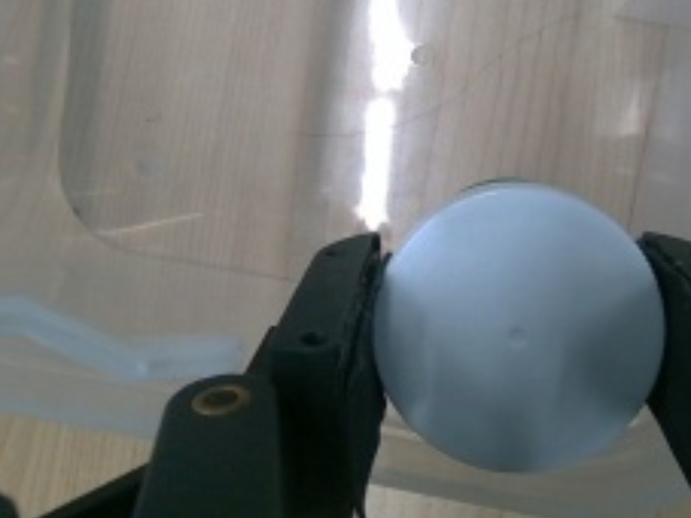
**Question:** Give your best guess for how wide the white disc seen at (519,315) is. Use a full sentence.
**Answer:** In reality, the white disc seen at (519,315) is 3.7 cm wide.

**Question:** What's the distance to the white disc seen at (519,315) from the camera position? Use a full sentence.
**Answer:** In this image, the depth of the white disc seen at (519,315) is roughly 8.5 cm.

